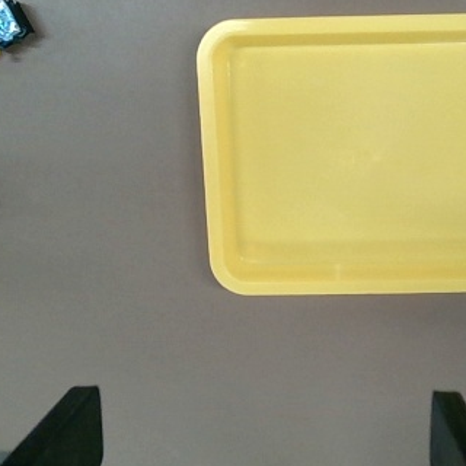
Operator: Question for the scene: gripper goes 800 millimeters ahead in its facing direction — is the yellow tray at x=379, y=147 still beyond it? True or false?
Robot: False
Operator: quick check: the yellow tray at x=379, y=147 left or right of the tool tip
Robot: right
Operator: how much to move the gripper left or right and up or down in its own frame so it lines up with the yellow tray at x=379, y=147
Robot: Right by 83 millimeters; up by 63 millimeters
